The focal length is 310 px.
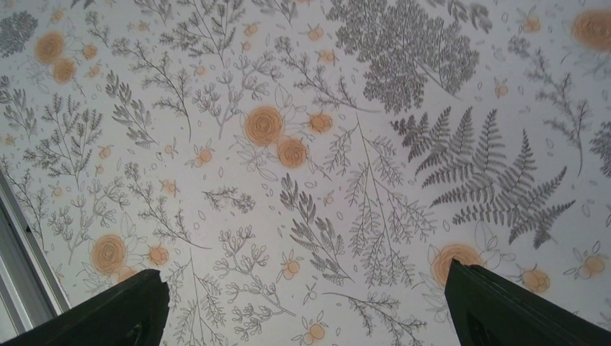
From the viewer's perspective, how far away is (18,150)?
35.0 cm

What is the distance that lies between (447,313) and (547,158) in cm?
15.3

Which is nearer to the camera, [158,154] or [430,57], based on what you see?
[430,57]

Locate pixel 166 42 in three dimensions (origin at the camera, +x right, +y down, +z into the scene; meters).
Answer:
(-0.154, -0.146, 0.338)

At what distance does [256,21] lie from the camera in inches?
12.71

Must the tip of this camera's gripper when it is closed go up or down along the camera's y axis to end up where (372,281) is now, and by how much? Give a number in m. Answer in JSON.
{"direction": "down", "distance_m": 0.056}

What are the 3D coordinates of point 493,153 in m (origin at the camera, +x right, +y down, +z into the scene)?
(0.159, -0.019, 0.263)

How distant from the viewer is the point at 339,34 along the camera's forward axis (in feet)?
0.999

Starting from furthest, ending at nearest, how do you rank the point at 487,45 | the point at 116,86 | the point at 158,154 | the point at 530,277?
the point at 116,86 → the point at 158,154 → the point at 487,45 → the point at 530,277

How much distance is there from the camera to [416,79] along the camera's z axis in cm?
28.4

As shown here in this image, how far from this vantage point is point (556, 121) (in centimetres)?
25.8

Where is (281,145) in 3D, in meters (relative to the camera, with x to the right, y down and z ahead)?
(-0.024, -0.029, 0.297)

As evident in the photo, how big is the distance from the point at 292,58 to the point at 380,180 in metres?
0.150

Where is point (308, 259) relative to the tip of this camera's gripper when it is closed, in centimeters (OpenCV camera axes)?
(0.0, 4.1, 18.0)

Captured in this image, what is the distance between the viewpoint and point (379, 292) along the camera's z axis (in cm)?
26.1

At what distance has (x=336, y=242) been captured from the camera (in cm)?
27.3

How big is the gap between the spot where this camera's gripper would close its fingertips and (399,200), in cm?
19.2

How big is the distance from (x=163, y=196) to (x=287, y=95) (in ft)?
0.524

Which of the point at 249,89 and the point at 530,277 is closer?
the point at 530,277

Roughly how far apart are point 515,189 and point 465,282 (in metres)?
0.207

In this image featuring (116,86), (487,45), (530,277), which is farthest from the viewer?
(116,86)

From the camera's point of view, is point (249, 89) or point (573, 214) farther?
point (249, 89)

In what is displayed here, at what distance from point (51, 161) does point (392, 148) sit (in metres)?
0.366

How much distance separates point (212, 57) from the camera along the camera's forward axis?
1.068 ft

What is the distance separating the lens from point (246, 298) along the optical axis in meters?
0.279

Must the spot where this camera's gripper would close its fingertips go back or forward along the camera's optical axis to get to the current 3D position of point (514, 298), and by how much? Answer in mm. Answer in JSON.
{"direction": "back", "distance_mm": 24}

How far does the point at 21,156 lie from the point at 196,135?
215 millimetres
